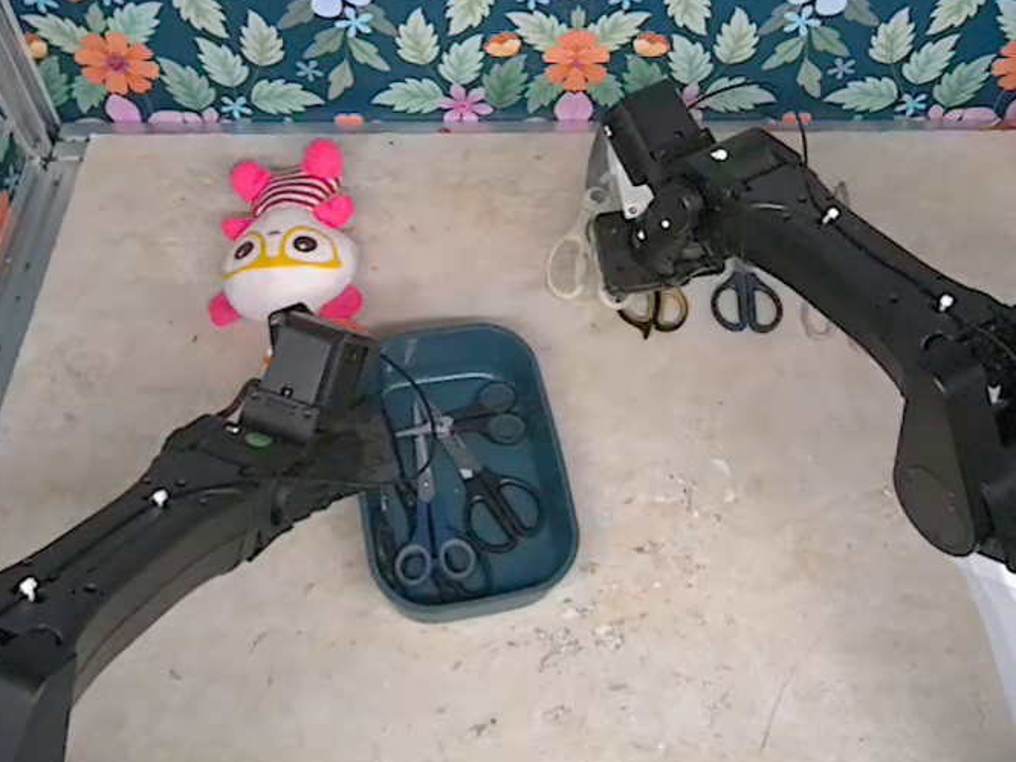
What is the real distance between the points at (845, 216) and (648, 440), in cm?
36.5
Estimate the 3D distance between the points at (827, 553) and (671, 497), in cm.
13.4
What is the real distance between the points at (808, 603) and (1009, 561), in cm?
31.5
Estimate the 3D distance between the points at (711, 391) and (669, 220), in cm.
30.6
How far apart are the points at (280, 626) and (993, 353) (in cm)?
58.3
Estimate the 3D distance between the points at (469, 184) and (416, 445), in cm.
32.5
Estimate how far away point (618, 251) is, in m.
0.917
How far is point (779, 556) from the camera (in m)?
0.920
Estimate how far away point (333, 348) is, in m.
0.718
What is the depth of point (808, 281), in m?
0.691
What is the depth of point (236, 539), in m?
0.612
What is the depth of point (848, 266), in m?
0.665
